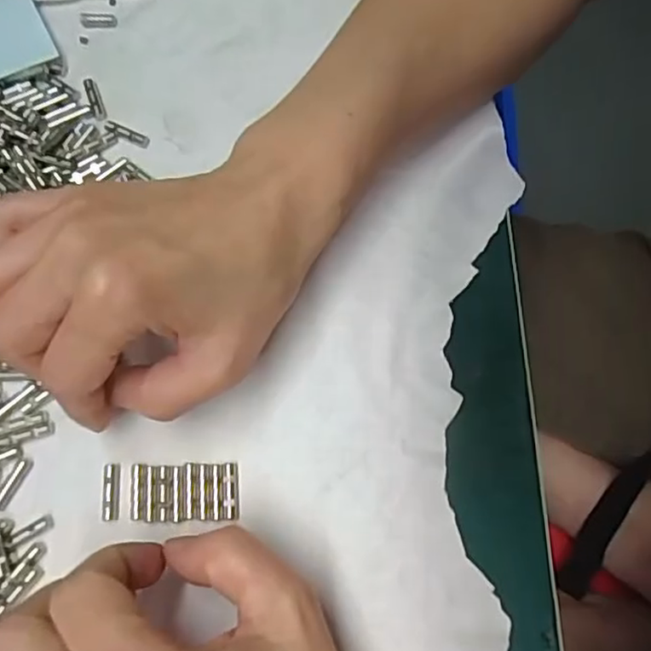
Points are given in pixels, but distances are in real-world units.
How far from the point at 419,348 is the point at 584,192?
0.297 meters

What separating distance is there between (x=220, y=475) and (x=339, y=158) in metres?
0.124

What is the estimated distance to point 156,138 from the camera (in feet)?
0.898

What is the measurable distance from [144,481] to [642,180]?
41.2cm

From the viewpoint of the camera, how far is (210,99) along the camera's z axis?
0.279 metres

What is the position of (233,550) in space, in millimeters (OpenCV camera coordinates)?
(-29, 71, 198)

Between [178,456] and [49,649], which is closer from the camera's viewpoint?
[49,649]

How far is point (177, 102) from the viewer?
27.8 cm

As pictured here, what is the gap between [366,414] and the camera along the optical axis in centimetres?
23.7

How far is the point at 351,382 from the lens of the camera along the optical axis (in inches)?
9.48

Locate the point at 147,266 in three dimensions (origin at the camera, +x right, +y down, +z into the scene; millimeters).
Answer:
(-52, -17, 180)

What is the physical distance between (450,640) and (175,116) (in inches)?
9.43

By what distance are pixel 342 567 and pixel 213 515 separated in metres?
0.051

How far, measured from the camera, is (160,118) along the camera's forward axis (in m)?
0.276

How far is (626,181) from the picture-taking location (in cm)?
45.5

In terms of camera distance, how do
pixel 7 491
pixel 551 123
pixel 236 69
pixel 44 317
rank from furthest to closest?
1. pixel 551 123
2. pixel 236 69
3. pixel 7 491
4. pixel 44 317

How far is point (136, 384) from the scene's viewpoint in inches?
8.43

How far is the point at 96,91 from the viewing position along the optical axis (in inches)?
10.97

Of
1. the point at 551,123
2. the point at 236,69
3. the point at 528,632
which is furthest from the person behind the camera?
the point at 551,123

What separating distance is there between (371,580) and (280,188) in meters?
0.143

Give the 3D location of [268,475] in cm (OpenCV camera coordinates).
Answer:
(-2.1, 5.7, 23.6)

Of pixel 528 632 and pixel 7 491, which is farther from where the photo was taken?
pixel 7 491

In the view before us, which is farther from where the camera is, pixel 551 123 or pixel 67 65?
pixel 551 123
